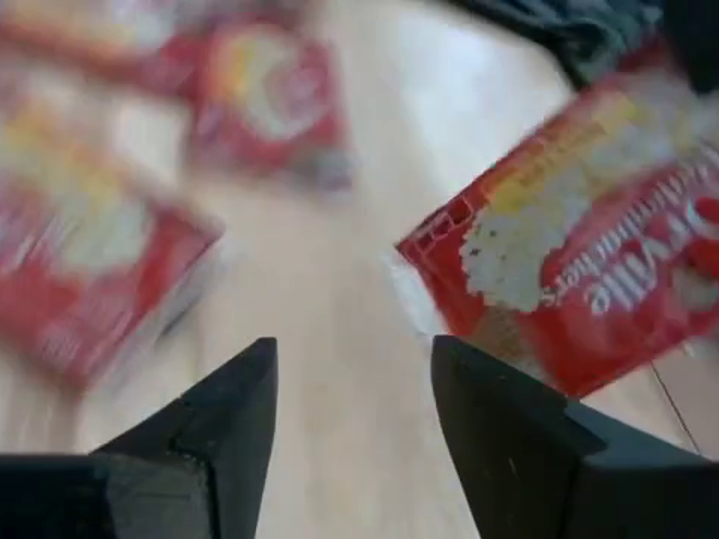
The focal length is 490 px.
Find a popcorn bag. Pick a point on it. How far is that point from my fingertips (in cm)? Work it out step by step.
Where the fingertips would meet: pixel (353, 354), depth ≈ 10.9 cm
Popcorn bag: pixel (601, 247), depth ≈ 17.7 cm
Forward = object depth - fingertip depth = 17.7 - 10.9 = 6.8 cm
Right of the fingertips ≈ 9.8 cm
Down from the fingertips ≈ -2.7 cm
Straight-line distance = √(forward² + right² + down²) = √(6.8² + 9.8² + (-2.7)²) = 12.2 cm
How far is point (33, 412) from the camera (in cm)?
17.8
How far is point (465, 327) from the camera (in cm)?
19.3
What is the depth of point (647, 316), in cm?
17.0
